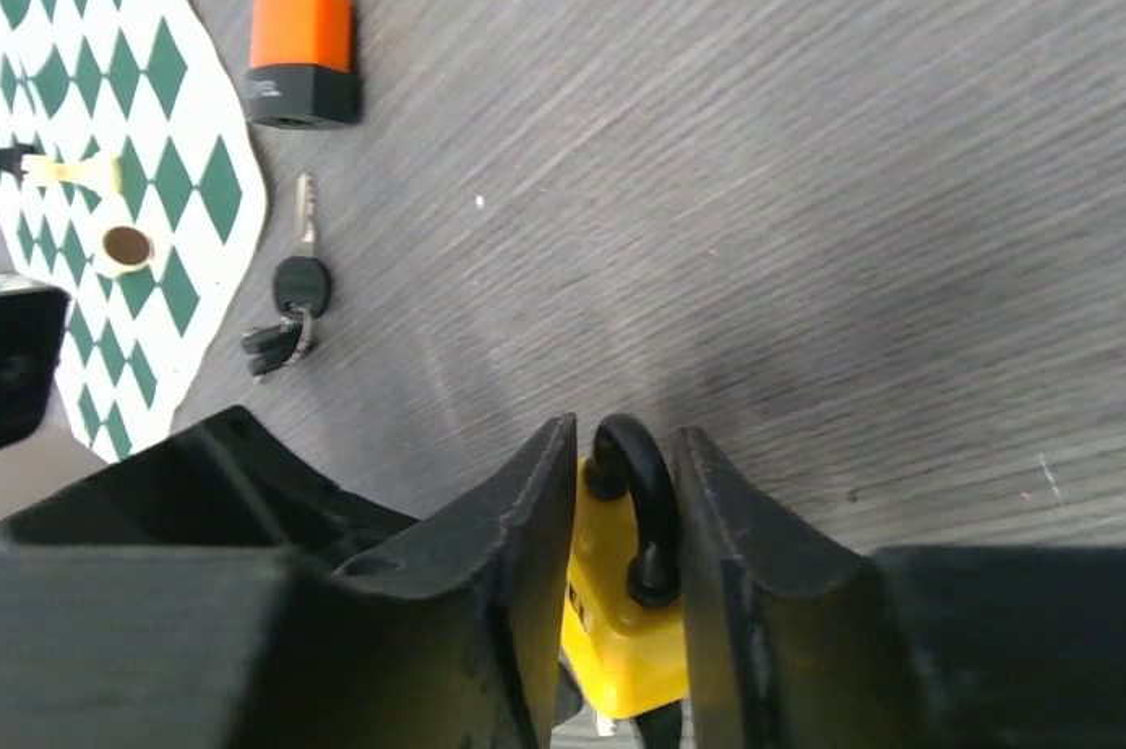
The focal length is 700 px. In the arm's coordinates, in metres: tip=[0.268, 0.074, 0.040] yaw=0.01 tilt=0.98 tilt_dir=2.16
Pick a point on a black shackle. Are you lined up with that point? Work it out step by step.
Black shackle: at (641, 498)
Where the gripper would land if lowered vertically: (618, 441)
Error right in the image ~ 0.015 m
Error up in the image ~ -0.007 m
Image right, in the arm's axes = (cos(yaw), sin(yaw)) = (cos(0.01), sin(0.01)) = (1.000, 0.010)
Image up, in the arm's axes = (-sin(yaw), cos(yaw)) = (-0.010, 1.000)
Move = error right * image right + error up * image up = 0.015 * (1.000, 0.010) + (-0.007) * (-0.010, 1.000) = (0.015, -0.007) m
Goal = tip + move = (0.268, 0.074) + (0.015, -0.007) = (0.283, 0.067) m
Distance to move = sqrt(0.015**2 + (-0.007)**2) = 0.017 m
Lined up (within 0.02 m)? 0.017 < 0.02, so yes
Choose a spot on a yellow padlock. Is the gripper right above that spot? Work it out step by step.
Yellow padlock: at (630, 618)
Where the gripper would land if lowered vertically: (618, 441)
Error right in the image ~ 0.012 m
Error up in the image ~ -0.032 m
Image right, in the arm's axes = (cos(yaw), sin(yaw)) = (cos(0.01), sin(0.01)) = (1.000, 0.010)
Image up, in the arm's axes = (-sin(yaw), cos(yaw)) = (-0.010, 1.000)
Move = error right * image right + error up * image up = 0.012 * (1.000, 0.010) + (-0.032) * (-0.010, 1.000) = (0.012, -0.032) m
Goal = tip + move = (0.268, 0.074) + (0.012, -0.032) = (0.280, 0.042) m
Distance to move = sqrt(0.012**2 + (-0.032)**2) = 0.034 m
Lined up (within 0.02 m)? 0.034 >= 0.02, so no
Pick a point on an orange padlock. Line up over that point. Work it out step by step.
Orange padlock: at (304, 44)
Where the gripper would land if lowered vertically: (618, 441)
Error right in the image ~ -0.132 m
Error up in the image ~ 0.108 m
Image right, in the arm's axes = (cos(yaw), sin(yaw)) = (cos(0.01), sin(0.01)) = (1.000, 0.010)
Image up, in the arm's axes = (-sin(yaw), cos(yaw)) = (-0.010, 1.000)
Move = error right * image right + error up * image up = -0.132 * (1.000, 0.010) + 0.108 * (-0.010, 1.000) = (-0.133, 0.107) m
Goal = tip + move = (0.268, 0.074) + (-0.133, 0.107) = (0.135, 0.181) m
Distance to move = sqrt((-0.133)**2 + 0.107**2) = 0.171 m
Lined up already (within 0.02 m)? 0.171 >= 0.02, so no
